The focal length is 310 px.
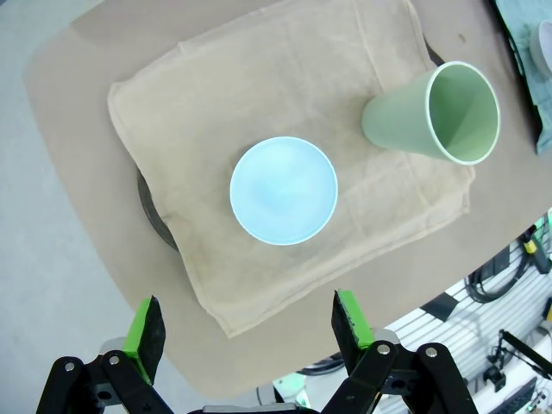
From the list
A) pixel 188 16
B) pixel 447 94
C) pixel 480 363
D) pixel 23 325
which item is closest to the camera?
pixel 447 94

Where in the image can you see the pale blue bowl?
[283,191]

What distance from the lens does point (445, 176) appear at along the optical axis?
391 mm

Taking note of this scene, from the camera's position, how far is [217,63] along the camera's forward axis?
33.9cm

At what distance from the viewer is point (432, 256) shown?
1.400 feet

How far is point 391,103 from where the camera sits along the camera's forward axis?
0.286m

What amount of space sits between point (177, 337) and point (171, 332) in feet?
0.038

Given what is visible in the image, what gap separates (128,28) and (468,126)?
40.9cm

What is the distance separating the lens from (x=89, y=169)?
350 mm

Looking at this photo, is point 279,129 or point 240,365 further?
point 240,365

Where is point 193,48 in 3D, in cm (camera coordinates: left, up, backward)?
(9.7, 19.6, -33.4)

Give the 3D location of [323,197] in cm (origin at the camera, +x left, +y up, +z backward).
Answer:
(-5.8, 1.7, -36.5)

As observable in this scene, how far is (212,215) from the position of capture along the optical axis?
0.373m

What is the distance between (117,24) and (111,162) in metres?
0.182

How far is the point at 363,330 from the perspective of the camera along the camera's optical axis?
0.367 feet

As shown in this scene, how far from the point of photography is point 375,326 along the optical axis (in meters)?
0.440

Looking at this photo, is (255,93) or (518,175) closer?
(255,93)

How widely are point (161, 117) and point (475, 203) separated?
46.3 centimetres
